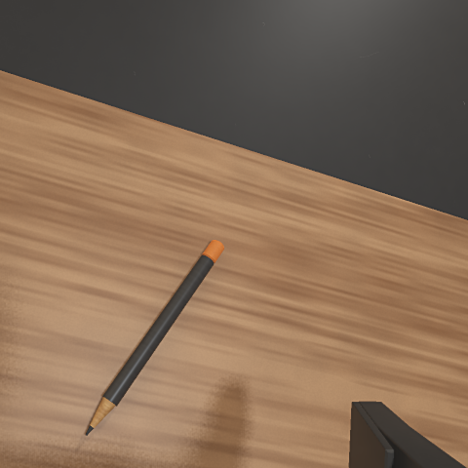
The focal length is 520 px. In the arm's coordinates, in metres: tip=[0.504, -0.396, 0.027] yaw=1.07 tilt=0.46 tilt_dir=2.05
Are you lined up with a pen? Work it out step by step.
Pen: pixel (157, 332)
Where the gripper would land: (125, 416)
Gap right in the image ≈ 0.011 m
Gap up in the image ≈ 0.038 m
Image right, in the arm's axes = (cos(yaw), sin(yaw)) = (cos(1.07), sin(1.07)) = (0.480, 0.877)
Image up, in the arm's axes = (-sin(yaw), cos(yaw)) = (-0.877, 0.480)
Move = gap right × image right + gap up × image up = 0.011 × (0.480, 0.877) + 0.038 × (-0.877, 0.480) = (-0.028, 0.028) m
Target = tip + move = (0.504, -0.396) + (-0.028, 0.028) = (0.476, -0.368) m
Distance to move = √((-0.028)² + 0.028²) = 0.040 m
Lined up (within 0.02 m)? 0.040 ≥ 0.02, so no
